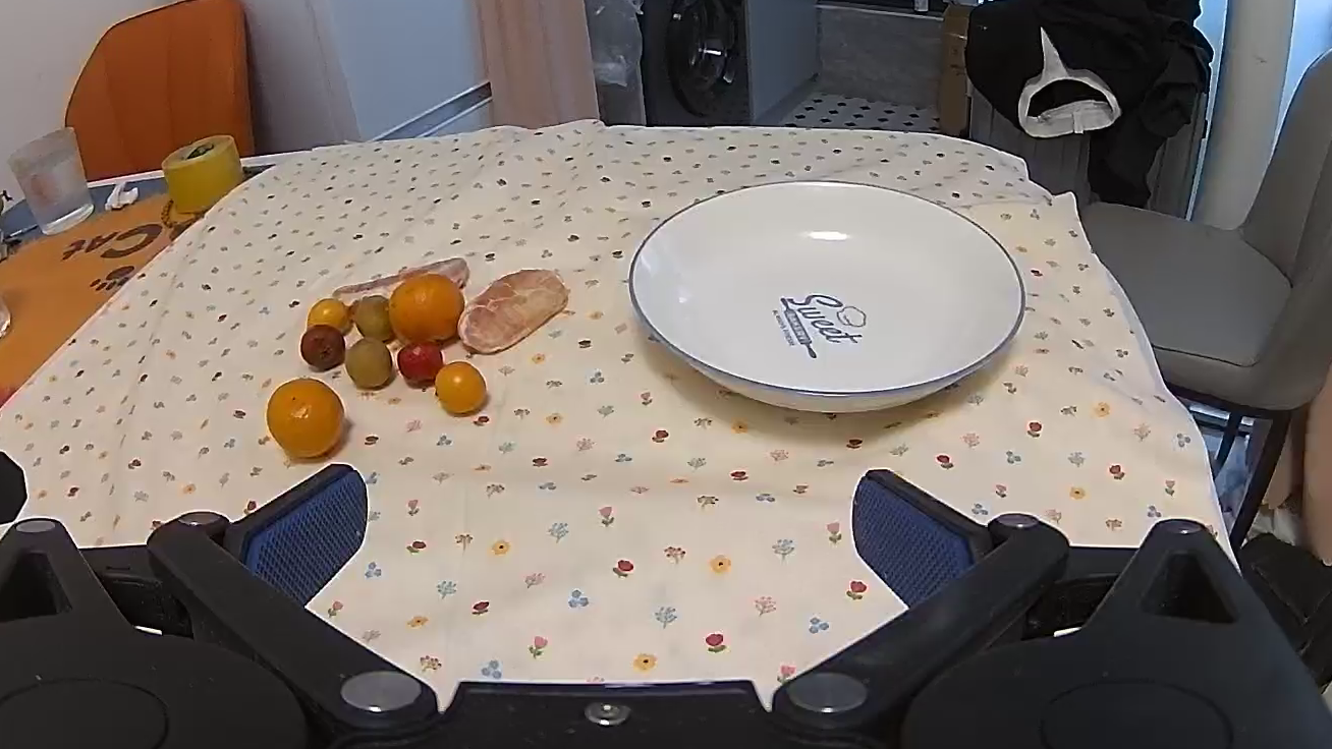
Of the two upright gridlines in a rule-of-thirds overlay, which one, left or right, is more distant from the small orange fruit at (423, 305)?
(a) right
(b) left
Answer:
a
If the camera turned away from the small orange fruit at (423, 305) by mistake, from which edge of the view would the small orange fruit at (423, 305) leave, left or right?
(a) left
(b) right
Answer:
a
